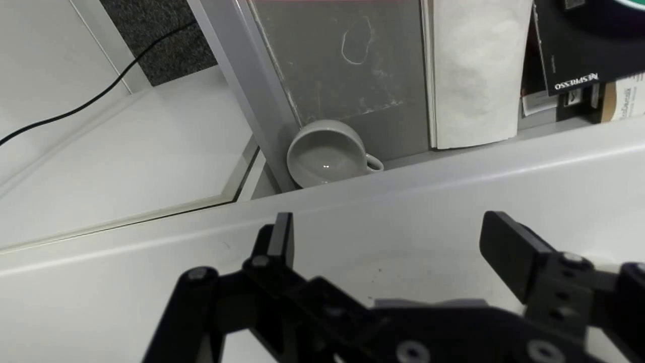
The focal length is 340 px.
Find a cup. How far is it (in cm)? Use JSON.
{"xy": [329, 156], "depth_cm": 44.8}
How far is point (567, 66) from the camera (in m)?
0.34
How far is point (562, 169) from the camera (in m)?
0.23
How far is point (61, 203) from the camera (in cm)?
49.8
